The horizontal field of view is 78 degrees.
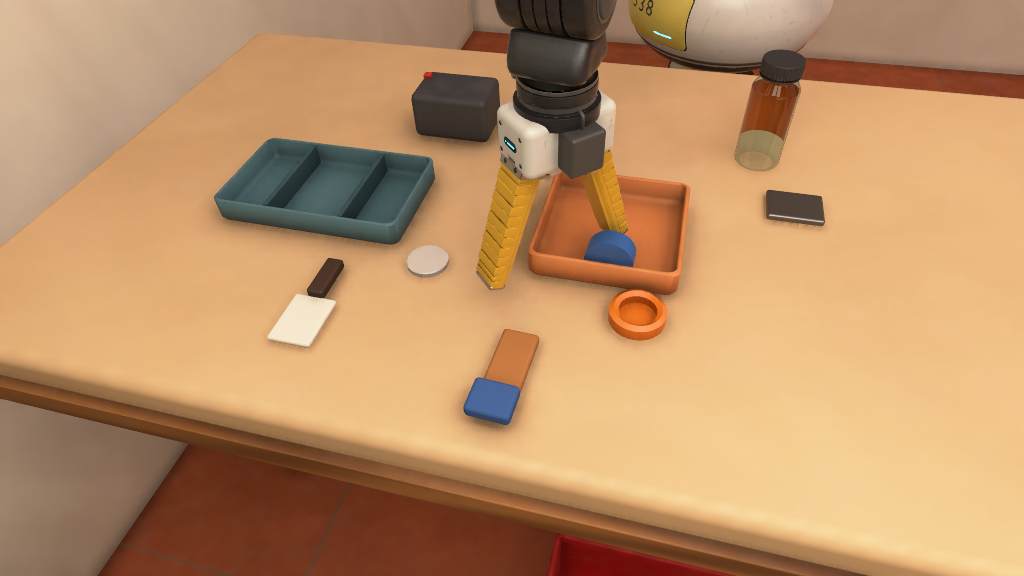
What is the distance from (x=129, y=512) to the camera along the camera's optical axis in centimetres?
122.8

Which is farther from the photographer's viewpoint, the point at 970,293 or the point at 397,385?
the point at 970,293

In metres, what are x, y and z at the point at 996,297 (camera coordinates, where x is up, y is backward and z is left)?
(-0.009, -0.605, -0.462)

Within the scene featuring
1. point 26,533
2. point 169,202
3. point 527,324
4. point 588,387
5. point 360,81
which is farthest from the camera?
point 26,533

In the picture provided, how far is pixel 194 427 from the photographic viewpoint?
0.582 metres

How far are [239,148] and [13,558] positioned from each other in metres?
0.764

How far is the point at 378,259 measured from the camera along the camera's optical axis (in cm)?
67.3

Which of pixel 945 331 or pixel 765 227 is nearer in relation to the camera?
pixel 945 331

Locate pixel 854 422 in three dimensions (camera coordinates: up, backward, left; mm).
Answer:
(-109, -516, -278)

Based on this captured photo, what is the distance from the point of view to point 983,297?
0.606 meters

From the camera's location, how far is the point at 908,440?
503 mm

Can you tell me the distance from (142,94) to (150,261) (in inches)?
22.66

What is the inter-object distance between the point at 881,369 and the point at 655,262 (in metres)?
0.222

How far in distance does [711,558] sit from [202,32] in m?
1.251

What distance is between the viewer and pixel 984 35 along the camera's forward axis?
2273mm

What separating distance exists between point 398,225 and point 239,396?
233mm

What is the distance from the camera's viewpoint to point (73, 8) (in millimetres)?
952

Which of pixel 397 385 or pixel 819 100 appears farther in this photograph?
pixel 819 100

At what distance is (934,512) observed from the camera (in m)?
0.462

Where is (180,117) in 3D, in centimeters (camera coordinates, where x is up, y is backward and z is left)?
(24.0, -89.3, 46.6)

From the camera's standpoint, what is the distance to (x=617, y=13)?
2548mm

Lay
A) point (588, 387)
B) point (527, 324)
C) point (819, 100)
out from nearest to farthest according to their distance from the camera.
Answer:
point (588, 387) → point (527, 324) → point (819, 100)

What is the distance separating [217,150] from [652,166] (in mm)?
560
